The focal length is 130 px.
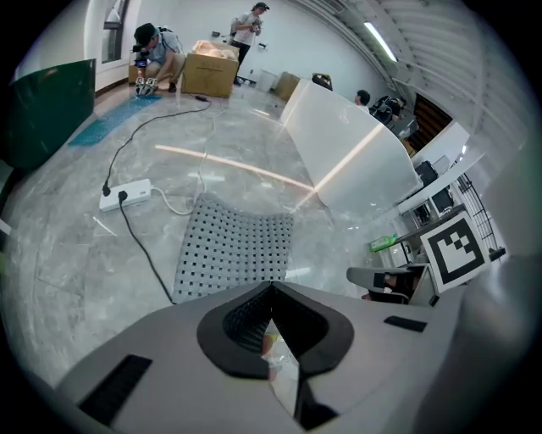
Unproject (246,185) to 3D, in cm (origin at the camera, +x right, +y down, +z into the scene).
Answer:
(-12.2, -17.1, 62.7)

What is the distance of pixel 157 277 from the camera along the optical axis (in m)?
0.30

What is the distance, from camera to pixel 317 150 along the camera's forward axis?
865mm

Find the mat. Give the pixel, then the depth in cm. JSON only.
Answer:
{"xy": [233, 251], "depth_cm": 43.3}

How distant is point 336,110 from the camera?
2.195 feet

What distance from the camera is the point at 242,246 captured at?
0.46 m

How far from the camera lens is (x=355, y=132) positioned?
572 millimetres

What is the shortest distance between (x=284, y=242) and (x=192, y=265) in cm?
32.6

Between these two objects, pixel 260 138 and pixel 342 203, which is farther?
pixel 260 138

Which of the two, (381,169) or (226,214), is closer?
(226,214)

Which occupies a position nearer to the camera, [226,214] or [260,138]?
[226,214]

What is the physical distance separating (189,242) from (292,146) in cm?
115.3

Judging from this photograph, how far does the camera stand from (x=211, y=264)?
1.189 ft

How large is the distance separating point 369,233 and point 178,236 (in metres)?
1.34

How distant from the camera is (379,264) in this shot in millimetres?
836

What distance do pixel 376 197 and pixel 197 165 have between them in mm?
1174

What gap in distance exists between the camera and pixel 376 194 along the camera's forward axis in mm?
756

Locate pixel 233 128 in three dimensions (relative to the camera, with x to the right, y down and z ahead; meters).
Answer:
(-0.286, -0.706, 0.855)
